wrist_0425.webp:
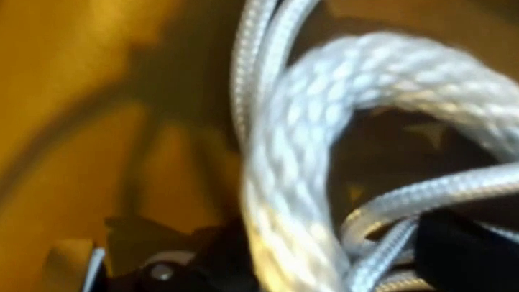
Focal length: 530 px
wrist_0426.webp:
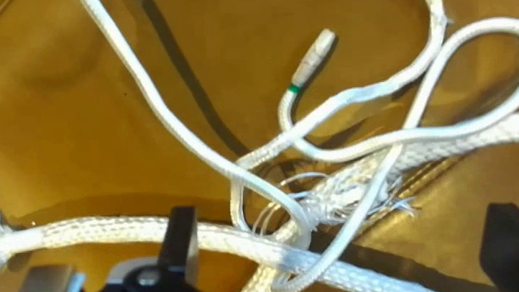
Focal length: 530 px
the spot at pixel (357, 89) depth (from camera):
0.26m.
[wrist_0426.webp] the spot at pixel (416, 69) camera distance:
0.25m.
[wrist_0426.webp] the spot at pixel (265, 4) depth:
0.26m.
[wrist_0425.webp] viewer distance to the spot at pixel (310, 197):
0.12m.
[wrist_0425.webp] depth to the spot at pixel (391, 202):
0.13m.
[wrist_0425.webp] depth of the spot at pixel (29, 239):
0.15m.
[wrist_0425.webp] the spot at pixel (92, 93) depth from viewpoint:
0.14m.
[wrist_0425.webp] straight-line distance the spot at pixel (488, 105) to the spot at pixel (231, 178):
0.07m.
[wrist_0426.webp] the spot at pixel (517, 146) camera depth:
0.25m.
